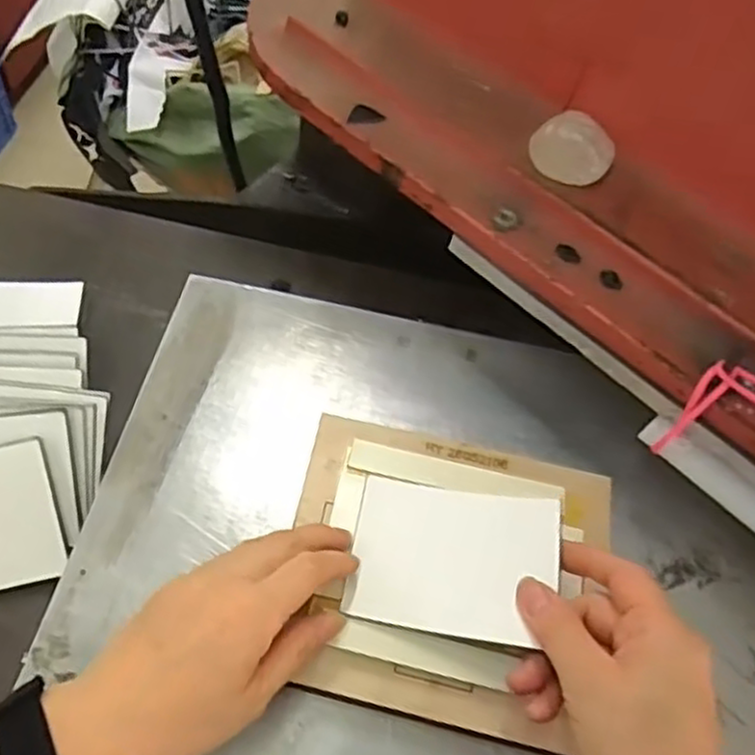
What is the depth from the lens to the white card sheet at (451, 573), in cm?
38.8
